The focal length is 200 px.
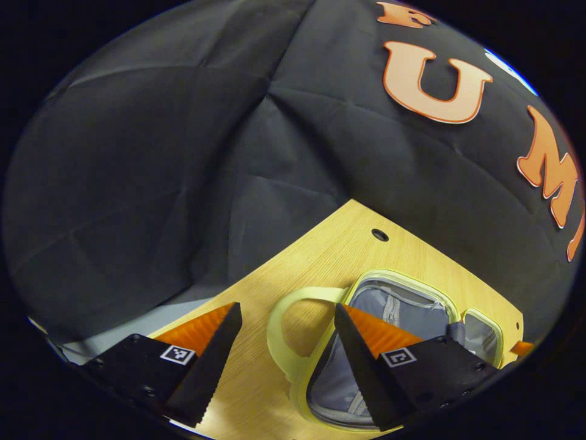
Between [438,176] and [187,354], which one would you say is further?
[438,176]

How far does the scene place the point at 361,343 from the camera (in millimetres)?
83

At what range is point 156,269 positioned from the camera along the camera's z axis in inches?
24.60

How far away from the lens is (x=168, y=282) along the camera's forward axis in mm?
721

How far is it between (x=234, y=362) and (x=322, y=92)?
2.438 feet

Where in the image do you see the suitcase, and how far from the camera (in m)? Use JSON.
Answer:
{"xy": [408, 281], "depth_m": 0.285}

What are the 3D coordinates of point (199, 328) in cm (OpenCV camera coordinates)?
(-5.8, 7.6, 9.3)

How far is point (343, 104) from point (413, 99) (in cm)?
22.2

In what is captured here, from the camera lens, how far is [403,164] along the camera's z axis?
509 millimetres

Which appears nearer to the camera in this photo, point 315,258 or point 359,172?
point 315,258

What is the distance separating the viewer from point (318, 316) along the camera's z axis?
0.750 feet

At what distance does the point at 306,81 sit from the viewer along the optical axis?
1.612ft

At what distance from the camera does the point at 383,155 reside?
0.53m

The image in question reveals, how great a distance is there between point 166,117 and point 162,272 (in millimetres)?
667

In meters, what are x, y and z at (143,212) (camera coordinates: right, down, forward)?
(-0.443, -0.029, 0.454)

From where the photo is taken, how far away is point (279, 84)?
52.1 cm

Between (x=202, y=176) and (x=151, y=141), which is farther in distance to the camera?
(x=202, y=176)

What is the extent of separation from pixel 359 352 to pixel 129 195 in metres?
0.59
